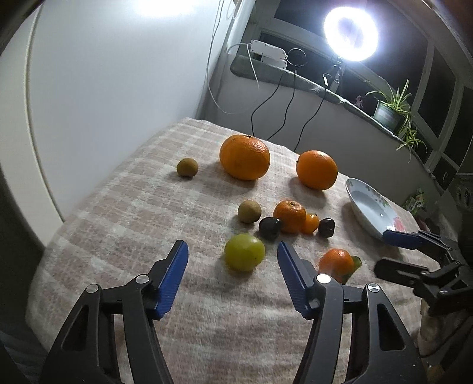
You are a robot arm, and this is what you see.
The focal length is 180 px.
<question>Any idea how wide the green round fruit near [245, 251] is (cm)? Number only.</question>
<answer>3.3</answer>
